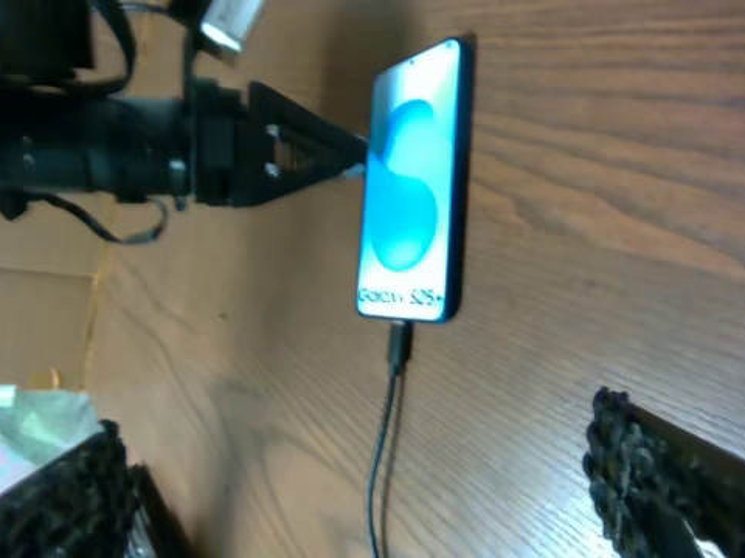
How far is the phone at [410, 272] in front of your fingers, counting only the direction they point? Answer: 19 centimetres
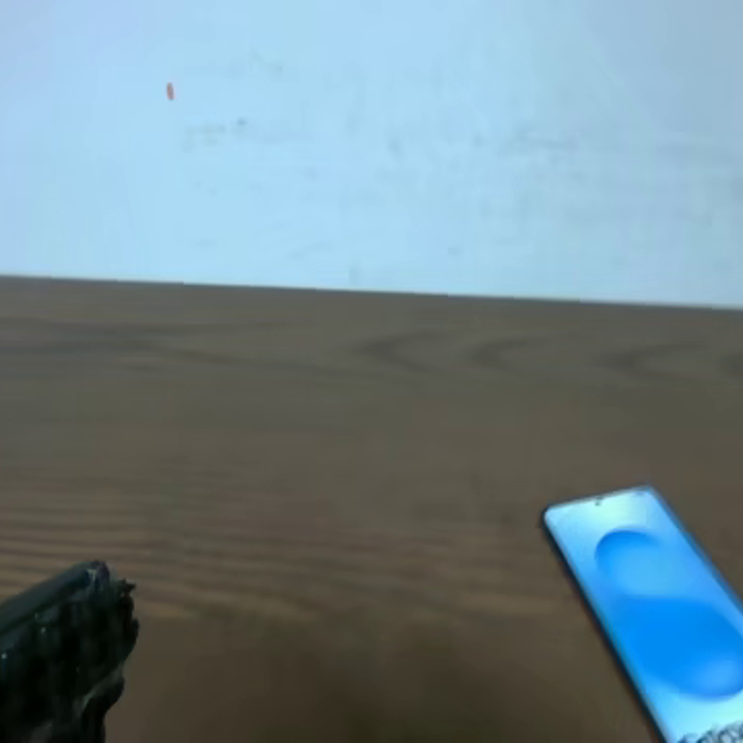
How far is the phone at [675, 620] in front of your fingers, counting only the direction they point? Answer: 17 centimetres
